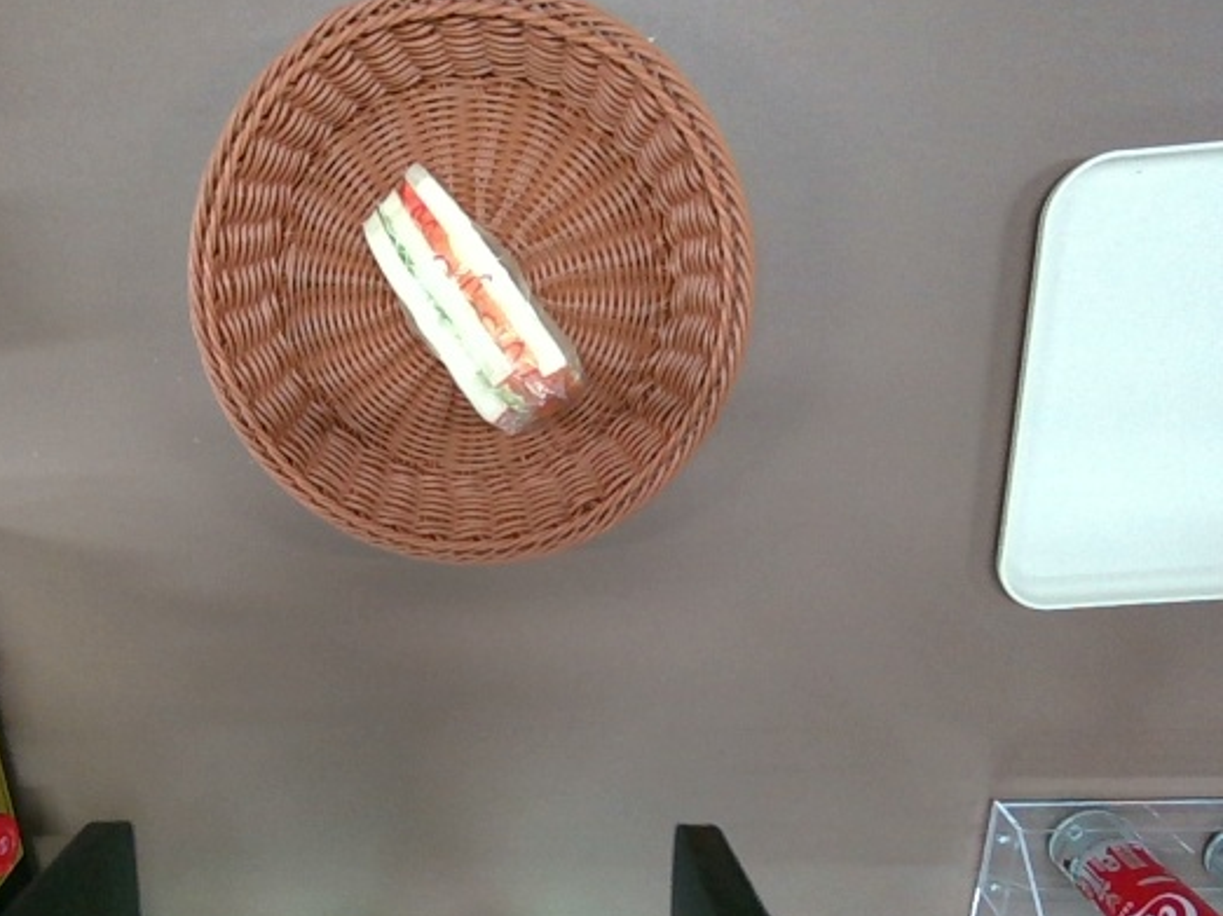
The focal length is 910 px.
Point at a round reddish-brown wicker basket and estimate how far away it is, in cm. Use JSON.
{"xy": [308, 418], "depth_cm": 52.8}
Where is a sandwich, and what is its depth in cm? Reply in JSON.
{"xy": [474, 303], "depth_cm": 42.8}
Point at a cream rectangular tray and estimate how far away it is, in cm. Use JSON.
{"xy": [1130, 394], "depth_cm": 52.5}
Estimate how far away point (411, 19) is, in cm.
42.3
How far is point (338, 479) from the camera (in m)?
0.525
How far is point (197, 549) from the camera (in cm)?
58.9
